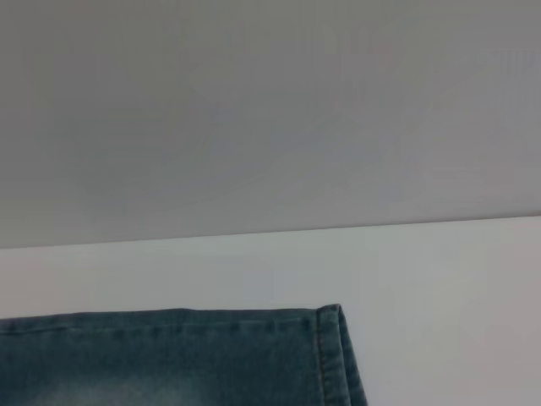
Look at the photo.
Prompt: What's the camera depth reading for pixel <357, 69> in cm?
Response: About 37.0 cm from the camera.

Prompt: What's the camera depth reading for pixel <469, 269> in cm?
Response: About 41.7 cm from the camera.

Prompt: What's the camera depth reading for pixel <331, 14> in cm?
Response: About 34.2 cm from the camera.

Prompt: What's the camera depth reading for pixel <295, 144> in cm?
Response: About 41.5 cm from the camera.

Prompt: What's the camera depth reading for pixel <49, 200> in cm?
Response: About 45.9 cm from the camera.

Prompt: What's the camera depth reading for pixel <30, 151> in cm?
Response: About 42.2 cm from the camera.

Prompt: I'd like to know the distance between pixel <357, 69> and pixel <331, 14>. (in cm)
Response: About 4.6 cm, straight-line.

